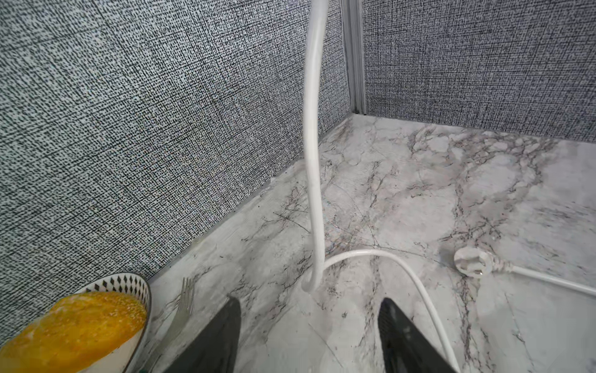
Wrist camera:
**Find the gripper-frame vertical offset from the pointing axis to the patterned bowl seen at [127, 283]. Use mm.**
Down: 171 mm

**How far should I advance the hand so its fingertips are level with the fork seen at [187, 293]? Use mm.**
151 mm

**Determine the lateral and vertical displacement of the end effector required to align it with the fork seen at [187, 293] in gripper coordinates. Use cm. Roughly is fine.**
Left: 18 cm, then down: 18 cm

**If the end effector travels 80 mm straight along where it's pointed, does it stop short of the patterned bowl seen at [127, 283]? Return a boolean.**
True

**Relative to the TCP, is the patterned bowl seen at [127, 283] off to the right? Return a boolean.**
False

